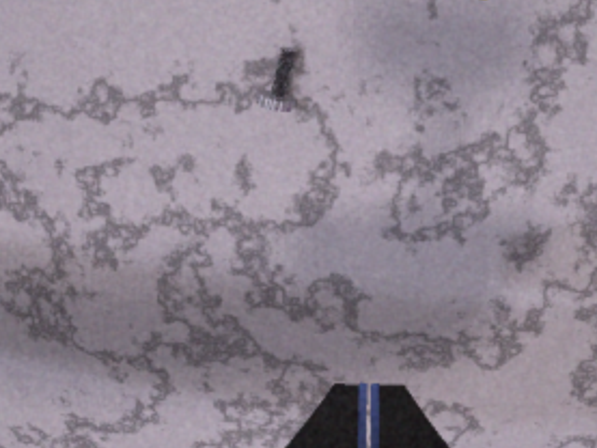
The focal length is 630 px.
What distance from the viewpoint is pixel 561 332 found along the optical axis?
0.951 feet

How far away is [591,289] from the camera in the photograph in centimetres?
27.8

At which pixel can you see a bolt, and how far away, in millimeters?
[279, 85], 239 millimeters

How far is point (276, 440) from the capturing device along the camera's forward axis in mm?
330

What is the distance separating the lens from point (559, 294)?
11.04 inches
